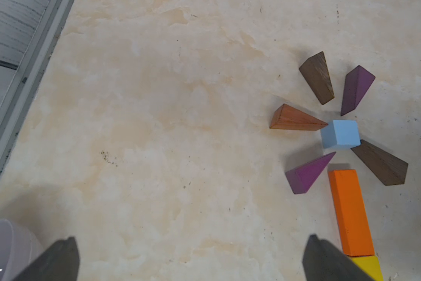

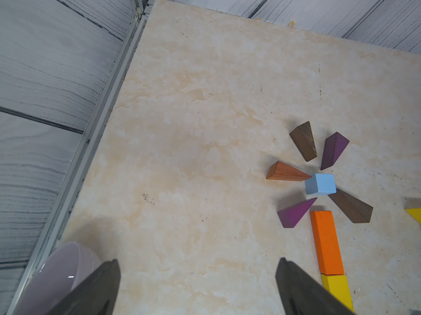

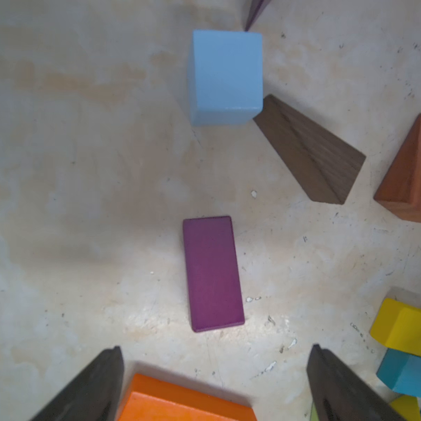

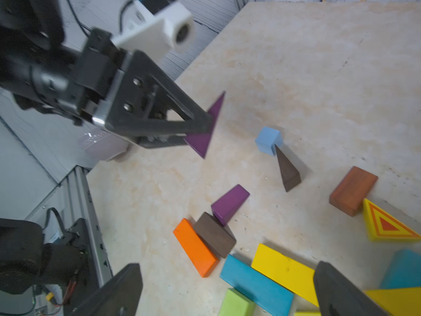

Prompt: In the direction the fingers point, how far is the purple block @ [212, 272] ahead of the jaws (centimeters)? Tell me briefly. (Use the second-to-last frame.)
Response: 4.5 cm ahead.

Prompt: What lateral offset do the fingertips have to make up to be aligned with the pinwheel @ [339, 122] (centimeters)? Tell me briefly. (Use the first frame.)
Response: Maybe 19.0 cm right.

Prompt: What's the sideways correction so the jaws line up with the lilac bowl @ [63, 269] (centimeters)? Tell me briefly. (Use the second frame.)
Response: Roughly 18.4 cm left for the lilac bowl @ [63, 269].

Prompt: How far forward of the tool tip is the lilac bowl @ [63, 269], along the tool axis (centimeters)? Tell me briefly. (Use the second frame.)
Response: Roughly 10.0 cm.

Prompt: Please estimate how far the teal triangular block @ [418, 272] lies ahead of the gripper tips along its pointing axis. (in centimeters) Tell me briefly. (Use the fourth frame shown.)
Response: 4.3 cm forward.

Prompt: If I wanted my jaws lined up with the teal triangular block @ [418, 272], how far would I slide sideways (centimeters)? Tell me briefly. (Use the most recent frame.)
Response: Roughly 16.6 cm right.

